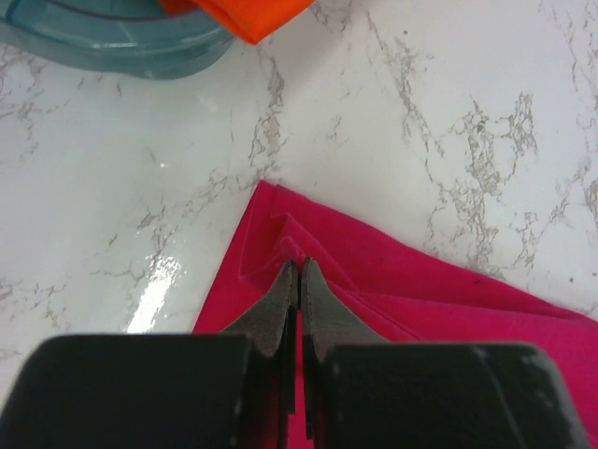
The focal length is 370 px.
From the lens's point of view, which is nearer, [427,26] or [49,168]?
[49,168]

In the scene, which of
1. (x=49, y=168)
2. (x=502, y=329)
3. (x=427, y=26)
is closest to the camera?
(x=49, y=168)

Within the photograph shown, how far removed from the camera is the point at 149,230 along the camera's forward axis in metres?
0.216

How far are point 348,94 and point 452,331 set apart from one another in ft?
0.570

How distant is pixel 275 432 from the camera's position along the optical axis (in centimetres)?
6.4

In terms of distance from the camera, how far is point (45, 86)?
0.701 feet

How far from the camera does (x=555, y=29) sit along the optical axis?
0.301 metres

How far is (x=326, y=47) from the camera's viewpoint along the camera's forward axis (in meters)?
0.255

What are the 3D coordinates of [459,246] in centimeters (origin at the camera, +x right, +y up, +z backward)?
(11.0, -1.4, -25.8)

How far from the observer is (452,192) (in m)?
0.262

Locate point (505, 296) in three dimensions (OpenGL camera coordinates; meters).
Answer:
(0.139, -0.048, -0.251)

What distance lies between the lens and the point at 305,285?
116mm

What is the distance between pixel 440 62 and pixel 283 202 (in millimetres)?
164

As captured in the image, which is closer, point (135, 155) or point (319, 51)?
point (135, 155)

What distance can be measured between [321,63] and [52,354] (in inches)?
10.03

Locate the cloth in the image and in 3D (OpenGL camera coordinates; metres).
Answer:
(374, 281), at (0.045, -0.035, -0.235)

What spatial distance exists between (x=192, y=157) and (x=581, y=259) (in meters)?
0.296

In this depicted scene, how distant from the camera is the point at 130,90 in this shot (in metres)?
0.224
